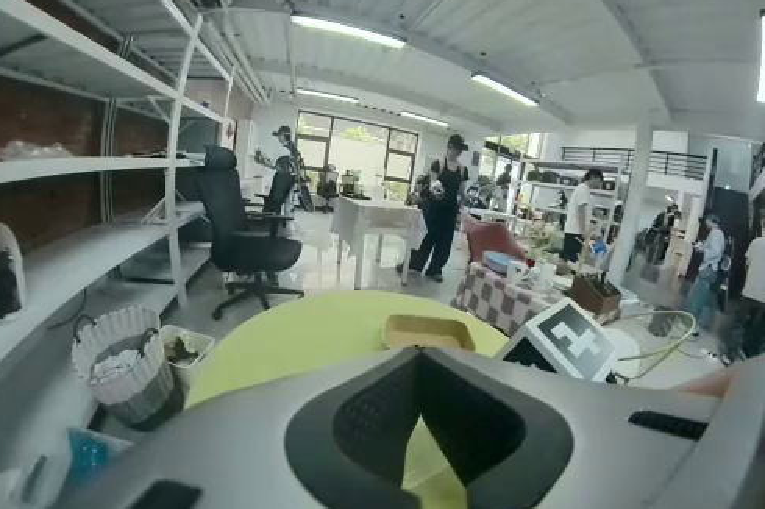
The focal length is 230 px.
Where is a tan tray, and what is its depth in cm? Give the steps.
Pixel: (403, 330)
Endpoints: (384, 330), (468, 333)
Apparent span = sqrt((468 - 384)^2 + (333 - 330)^2) = 84 px
Physical span: about 17.4 cm
Depth = focal length * physical span / apparent span = 230 * 17.4 / 84 = 47.6 cm
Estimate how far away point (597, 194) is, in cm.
323.5
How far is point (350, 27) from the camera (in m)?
1.906
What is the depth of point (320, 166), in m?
5.283
